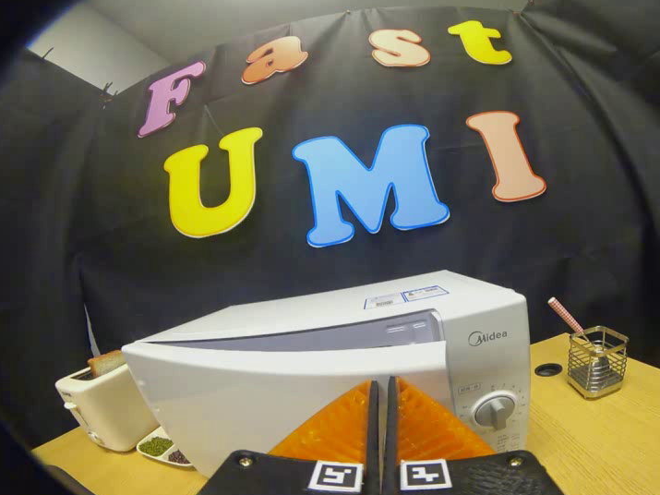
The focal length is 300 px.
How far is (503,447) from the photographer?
191 mm

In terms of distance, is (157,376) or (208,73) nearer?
(157,376)

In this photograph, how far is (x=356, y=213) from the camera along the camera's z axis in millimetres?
685

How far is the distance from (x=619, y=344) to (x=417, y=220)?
1.656 feet

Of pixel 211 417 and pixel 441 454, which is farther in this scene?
pixel 211 417

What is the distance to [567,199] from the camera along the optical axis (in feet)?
1.83

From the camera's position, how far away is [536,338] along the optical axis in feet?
1.83

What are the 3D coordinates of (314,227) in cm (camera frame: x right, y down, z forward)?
(-3.8, -5.3, 70.4)

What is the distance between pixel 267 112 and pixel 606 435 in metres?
1.04

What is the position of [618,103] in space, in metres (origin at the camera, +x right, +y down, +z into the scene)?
(0.701, -0.457, 0.410)

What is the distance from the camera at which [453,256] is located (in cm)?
63.6

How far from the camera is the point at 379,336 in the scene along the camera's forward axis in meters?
0.23

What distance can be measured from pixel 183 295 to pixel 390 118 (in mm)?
755

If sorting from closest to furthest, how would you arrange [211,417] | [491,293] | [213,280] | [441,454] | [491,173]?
[441,454] → [211,417] → [491,293] → [491,173] → [213,280]

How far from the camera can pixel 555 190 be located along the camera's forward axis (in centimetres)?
57.7

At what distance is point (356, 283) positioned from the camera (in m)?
0.68

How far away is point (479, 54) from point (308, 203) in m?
0.74
